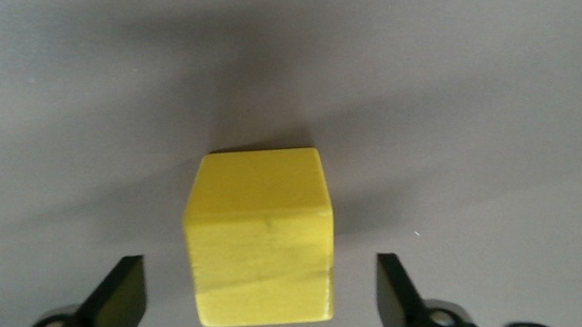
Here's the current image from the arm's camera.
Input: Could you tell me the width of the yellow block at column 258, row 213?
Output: approx. 4.8 cm
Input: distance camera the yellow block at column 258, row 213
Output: approx. 13.2 cm
